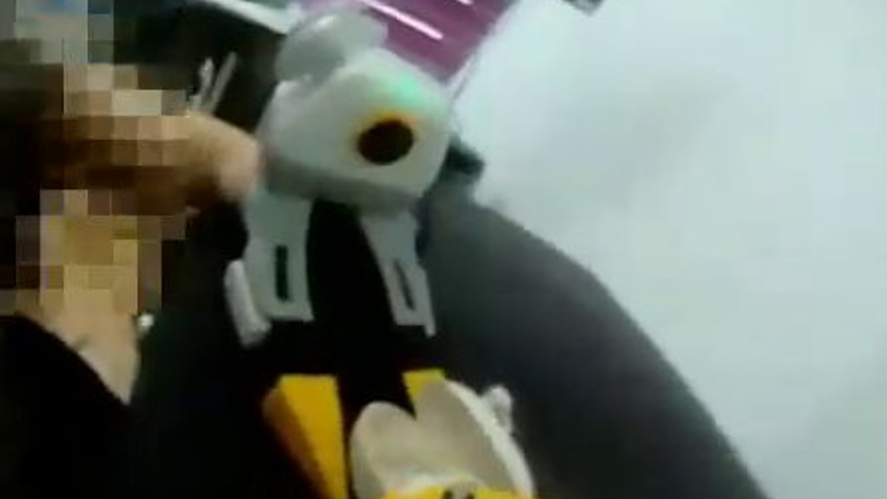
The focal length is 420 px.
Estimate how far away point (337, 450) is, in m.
0.130
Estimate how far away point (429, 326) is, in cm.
18.7
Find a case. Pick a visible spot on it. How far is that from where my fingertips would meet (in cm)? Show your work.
Where the fingertips would meet: pixel (497, 468), depth ≈ 12.8 cm
Case: pixel (431, 444), depth ≈ 14.3 cm
Forward = object depth - fingertip depth = 14.3 - 12.8 = 1.5 cm
Right of the fingertips ≈ -2.2 cm
Down from the fingertips ≈ -0.3 cm
Total distance = √(forward² + right² + down²) = √(1.5² + (-2.2)² + (-0.3)²) = 2.7 cm
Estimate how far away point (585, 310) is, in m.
0.576
